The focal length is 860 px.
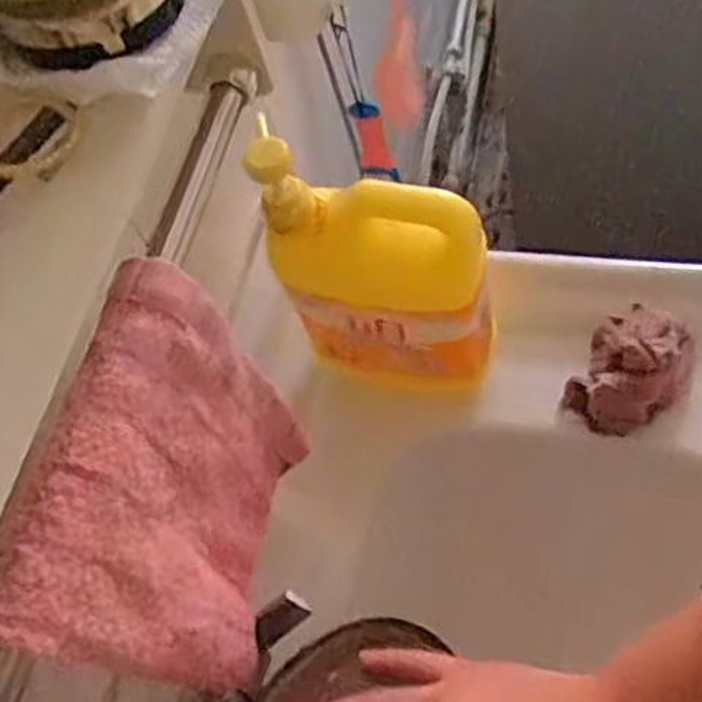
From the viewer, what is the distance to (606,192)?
123.7cm

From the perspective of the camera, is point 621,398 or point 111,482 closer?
point 111,482

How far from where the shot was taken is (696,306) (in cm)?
63.0

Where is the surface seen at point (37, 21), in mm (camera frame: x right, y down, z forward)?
(-128, -137, 364)

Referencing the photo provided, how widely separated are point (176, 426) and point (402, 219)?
0.615ft

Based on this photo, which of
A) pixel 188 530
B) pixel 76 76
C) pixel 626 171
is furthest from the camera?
pixel 626 171

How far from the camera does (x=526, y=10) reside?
98.0 centimetres

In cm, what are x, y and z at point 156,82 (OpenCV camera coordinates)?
(-8.1, -11.4, 36.8)

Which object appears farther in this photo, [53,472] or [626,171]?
[626,171]

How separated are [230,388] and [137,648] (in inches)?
5.15

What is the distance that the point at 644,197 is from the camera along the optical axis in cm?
122.1

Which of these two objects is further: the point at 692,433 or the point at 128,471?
the point at 692,433

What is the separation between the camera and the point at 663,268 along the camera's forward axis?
65.3cm

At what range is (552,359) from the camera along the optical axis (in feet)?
2.217

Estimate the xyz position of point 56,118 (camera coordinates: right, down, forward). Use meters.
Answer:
(-0.122, -0.099, 0.374)

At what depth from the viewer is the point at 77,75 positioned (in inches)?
14.48

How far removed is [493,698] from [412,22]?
1.011 metres

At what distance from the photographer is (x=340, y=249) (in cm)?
55.1

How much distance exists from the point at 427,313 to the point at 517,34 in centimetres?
60.5

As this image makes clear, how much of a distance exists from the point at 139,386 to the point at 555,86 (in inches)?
33.88

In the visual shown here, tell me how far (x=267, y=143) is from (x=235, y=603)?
0.262m

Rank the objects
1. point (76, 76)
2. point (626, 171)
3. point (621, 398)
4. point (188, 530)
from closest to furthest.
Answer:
1. point (76, 76)
2. point (188, 530)
3. point (621, 398)
4. point (626, 171)

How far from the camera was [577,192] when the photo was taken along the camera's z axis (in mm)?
1256
